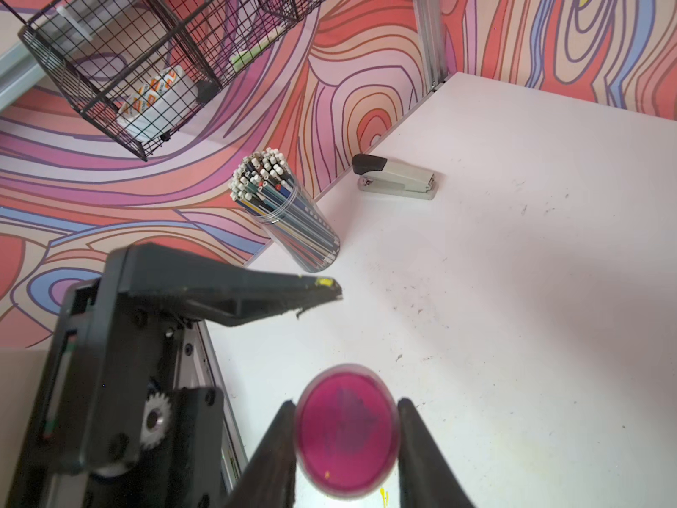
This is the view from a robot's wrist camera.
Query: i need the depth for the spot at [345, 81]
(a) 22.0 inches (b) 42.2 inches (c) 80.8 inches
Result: (a)
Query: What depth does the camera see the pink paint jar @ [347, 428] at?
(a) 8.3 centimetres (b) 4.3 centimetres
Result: (a)
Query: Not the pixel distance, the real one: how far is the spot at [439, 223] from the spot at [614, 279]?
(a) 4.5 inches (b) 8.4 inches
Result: (b)
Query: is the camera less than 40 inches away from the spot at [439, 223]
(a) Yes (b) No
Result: (a)
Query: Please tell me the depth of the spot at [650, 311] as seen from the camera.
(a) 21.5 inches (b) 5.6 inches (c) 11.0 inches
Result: (c)
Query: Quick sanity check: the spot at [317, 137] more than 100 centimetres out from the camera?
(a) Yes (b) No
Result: (b)
